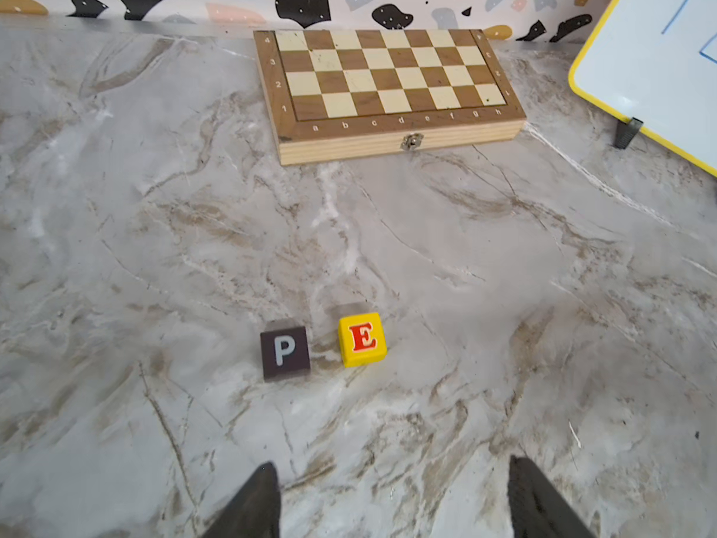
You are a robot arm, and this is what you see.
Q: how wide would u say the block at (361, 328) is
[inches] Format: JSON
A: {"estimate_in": 1.2}
